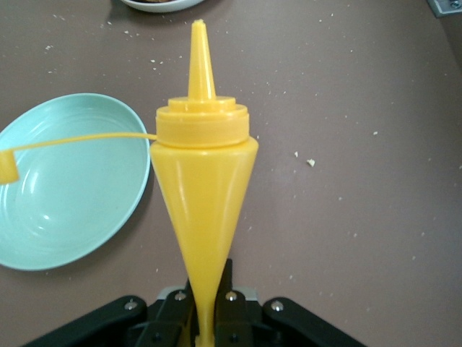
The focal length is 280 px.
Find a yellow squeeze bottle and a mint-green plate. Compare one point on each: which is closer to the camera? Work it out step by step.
Yellow squeeze bottle: at (204, 150), depth ≈ 10.1 cm
Mint-green plate: at (77, 191), depth ≈ 30.4 cm
Compare the depths: 10.1 < 30.4
Closer to the camera: yellow squeeze bottle
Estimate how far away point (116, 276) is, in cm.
26.9
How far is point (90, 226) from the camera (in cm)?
28.3
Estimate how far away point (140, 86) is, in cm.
35.8
